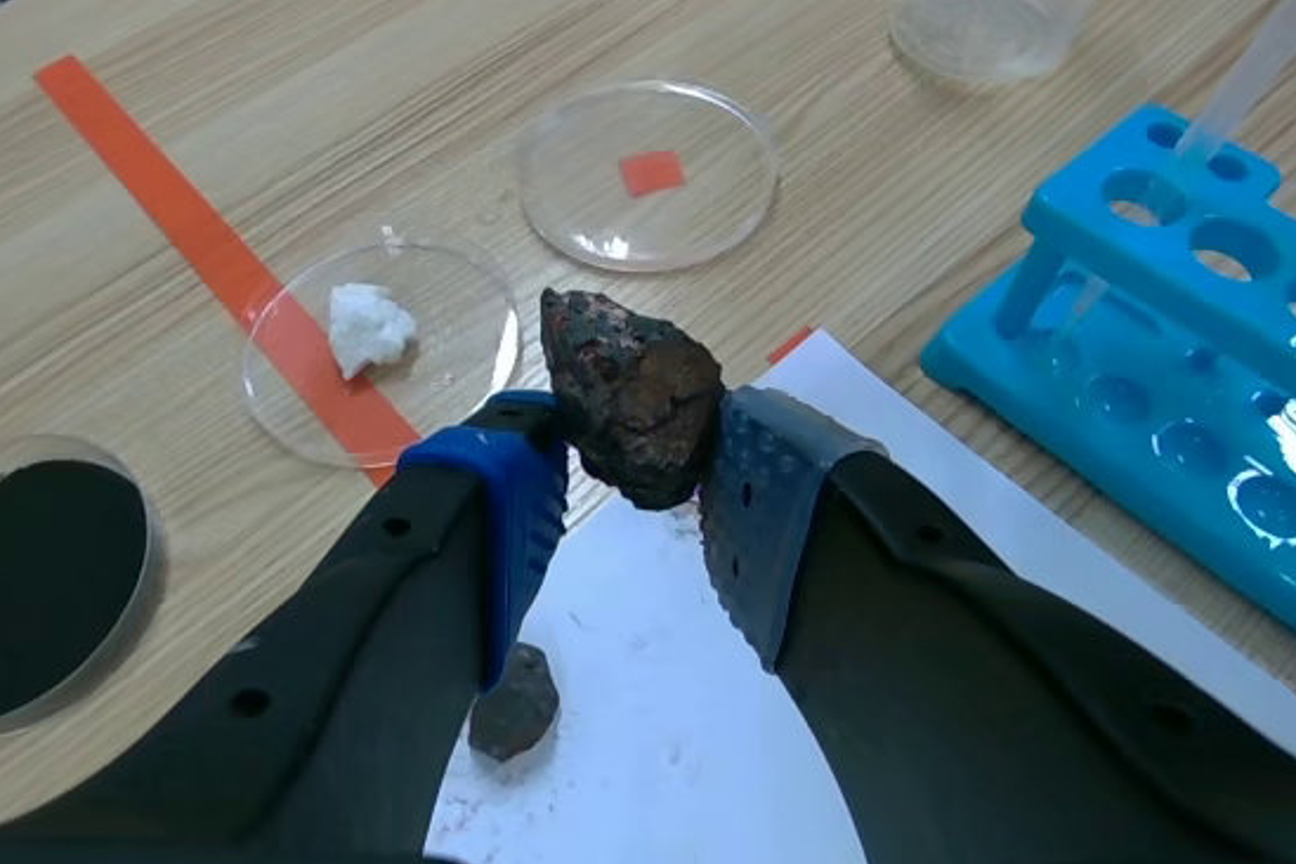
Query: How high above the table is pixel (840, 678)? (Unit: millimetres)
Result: approx. 127 mm
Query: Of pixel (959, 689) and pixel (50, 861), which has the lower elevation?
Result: pixel (959, 689)
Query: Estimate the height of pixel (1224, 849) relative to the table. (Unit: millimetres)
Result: approx. 169 mm
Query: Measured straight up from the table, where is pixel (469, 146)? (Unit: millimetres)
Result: approx. 0 mm
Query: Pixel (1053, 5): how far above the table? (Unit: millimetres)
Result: approx. 34 mm
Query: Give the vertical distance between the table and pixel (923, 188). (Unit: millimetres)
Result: approx. 0 mm
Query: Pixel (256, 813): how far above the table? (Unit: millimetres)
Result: approx. 170 mm
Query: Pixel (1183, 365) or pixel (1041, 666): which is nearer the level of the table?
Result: pixel (1183, 365)
